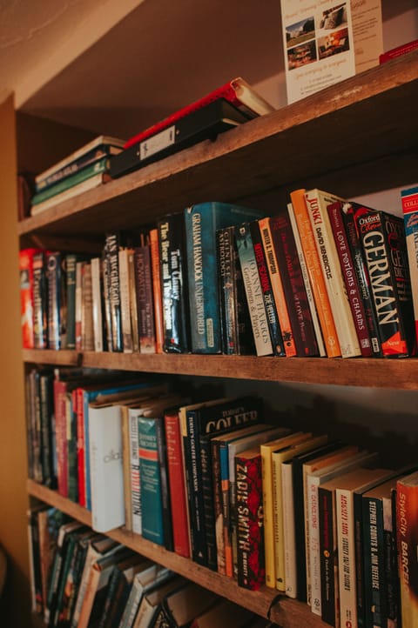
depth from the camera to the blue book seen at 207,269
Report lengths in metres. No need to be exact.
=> 0.86 metres or so.
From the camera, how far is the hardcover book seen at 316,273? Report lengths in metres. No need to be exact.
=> 0.74 metres.
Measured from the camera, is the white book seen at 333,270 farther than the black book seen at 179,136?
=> No.
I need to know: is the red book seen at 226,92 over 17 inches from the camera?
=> Yes.
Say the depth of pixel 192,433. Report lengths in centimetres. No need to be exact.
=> It's roughly 89 centimetres from the lens.
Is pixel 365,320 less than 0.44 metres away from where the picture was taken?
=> No.
